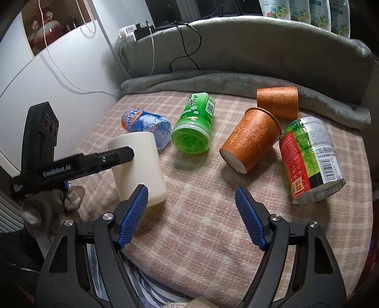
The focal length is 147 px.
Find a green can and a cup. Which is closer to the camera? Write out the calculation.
Green can: at (194, 123), depth ≈ 21.7 cm
Cup: at (139, 166), depth ≈ 16.8 cm
Compare the depths: 16.8 < 21.7
Closer: cup
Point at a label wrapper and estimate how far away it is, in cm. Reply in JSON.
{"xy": [308, 158], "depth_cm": 12.2}
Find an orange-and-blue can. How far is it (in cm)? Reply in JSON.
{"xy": [147, 126], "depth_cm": 24.6}
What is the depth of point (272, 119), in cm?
18.0
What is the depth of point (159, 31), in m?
0.331
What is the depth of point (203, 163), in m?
0.241
